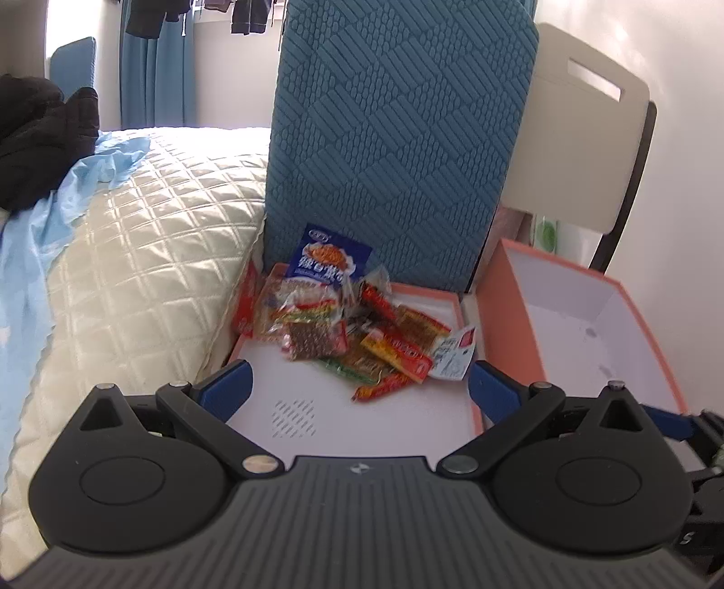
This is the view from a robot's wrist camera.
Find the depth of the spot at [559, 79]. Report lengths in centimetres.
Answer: 42.2 centimetres
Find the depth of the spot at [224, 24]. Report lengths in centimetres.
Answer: 159.5 centimetres
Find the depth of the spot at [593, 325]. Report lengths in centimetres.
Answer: 61.4 centimetres
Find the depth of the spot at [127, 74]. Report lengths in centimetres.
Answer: 156.3 centimetres
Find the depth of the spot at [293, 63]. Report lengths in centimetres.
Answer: 39.1 centimetres
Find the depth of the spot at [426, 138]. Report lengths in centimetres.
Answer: 46.3 centimetres
